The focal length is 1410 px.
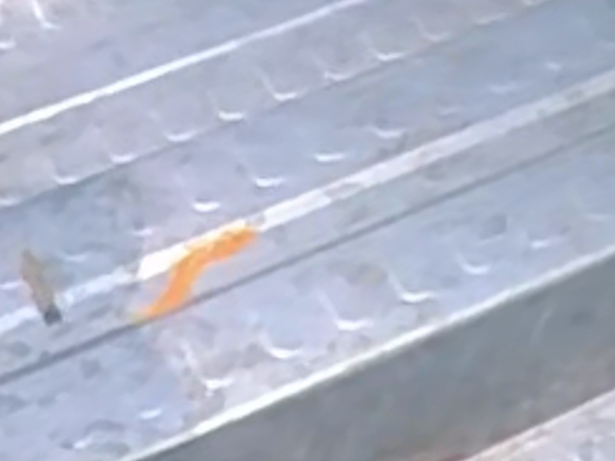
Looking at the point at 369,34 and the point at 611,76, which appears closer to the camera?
the point at 611,76

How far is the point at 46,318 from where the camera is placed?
52.6 centimetres

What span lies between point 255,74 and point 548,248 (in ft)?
0.619

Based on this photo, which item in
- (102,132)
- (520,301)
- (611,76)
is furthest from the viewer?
(102,132)

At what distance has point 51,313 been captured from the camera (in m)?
0.528

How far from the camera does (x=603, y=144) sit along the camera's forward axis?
1.783ft

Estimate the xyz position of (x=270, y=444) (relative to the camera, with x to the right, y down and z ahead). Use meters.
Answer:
(-0.013, 0.076, 0.500)

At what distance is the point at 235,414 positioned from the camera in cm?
49.4

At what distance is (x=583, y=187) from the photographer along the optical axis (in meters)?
0.532

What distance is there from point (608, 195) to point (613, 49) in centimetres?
7.7

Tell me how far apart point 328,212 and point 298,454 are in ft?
0.310

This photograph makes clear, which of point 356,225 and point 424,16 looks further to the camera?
point 424,16

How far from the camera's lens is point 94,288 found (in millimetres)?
532

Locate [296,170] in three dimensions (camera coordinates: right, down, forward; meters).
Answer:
(-0.004, -0.023, 0.551)

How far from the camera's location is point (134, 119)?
63.7cm

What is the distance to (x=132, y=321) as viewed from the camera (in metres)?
0.521

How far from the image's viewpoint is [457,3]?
0.663 m

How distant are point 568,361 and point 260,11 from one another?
0.242m

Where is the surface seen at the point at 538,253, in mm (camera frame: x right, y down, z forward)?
(85, 8, 518)

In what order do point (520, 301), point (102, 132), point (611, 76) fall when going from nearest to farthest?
point (520, 301)
point (611, 76)
point (102, 132)

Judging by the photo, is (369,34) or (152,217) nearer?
(152,217)

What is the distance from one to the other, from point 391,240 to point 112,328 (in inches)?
4.22

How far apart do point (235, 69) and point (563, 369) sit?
0.719 feet
